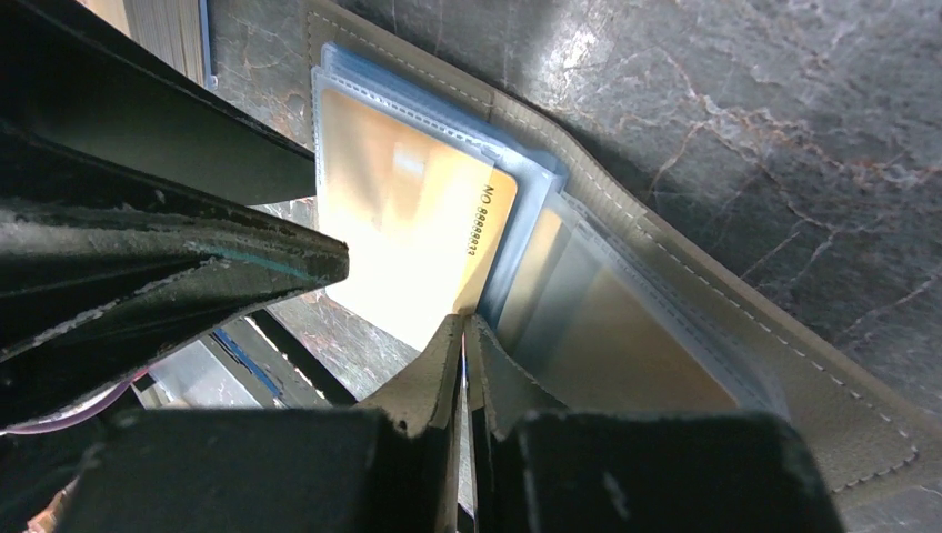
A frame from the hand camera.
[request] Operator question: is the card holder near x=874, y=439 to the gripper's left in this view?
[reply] no
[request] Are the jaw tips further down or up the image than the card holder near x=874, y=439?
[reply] up
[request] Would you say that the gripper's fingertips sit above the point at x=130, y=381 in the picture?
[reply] yes
